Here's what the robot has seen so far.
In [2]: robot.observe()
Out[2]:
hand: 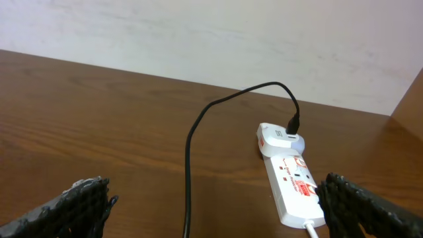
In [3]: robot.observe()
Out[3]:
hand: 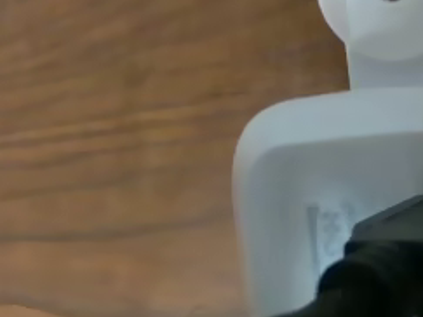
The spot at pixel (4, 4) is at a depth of 22.0 centimetres.
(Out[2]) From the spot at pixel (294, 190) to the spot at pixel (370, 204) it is 24.1 centimetres.
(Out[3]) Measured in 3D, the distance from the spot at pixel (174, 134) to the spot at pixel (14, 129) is 7.6 centimetres.
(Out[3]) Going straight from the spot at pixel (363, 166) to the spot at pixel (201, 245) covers 10.3 centimetres.
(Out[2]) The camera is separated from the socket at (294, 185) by 29.9 centimetres.
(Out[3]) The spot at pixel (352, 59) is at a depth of 11.4 centimetres.
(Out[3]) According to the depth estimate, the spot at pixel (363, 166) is 8.3 centimetres from the camera.
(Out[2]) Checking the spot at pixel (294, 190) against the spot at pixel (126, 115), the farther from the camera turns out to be the spot at pixel (126, 115).
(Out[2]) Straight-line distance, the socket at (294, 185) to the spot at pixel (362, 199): 24.6 centimetres.
